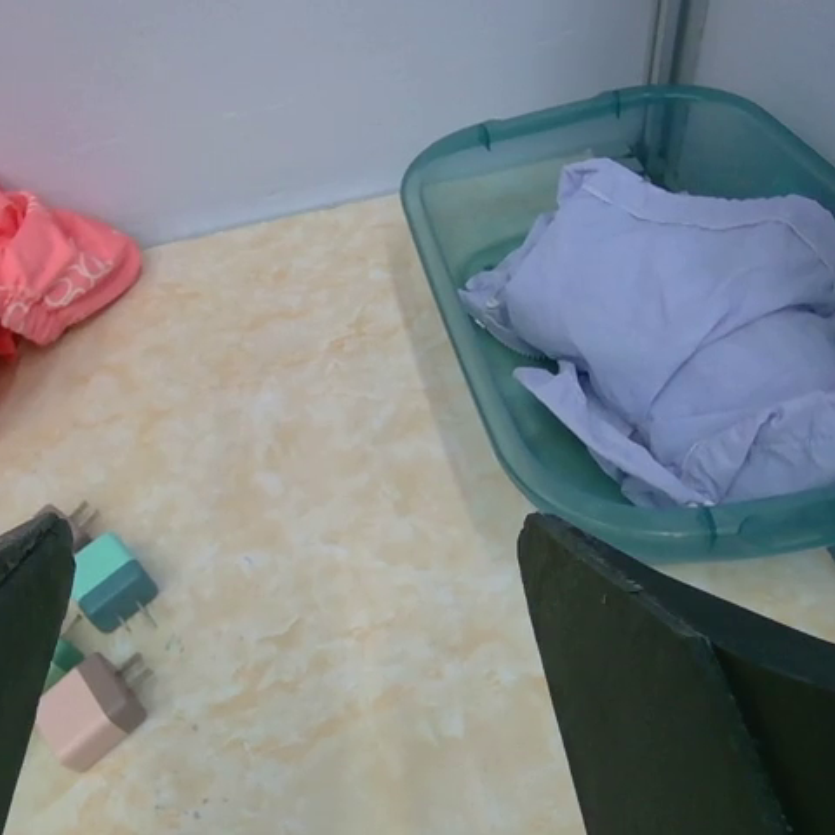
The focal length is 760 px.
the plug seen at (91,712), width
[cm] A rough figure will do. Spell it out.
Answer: Four centimetres.
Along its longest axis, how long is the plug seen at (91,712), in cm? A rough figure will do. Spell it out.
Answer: Six centimetres.
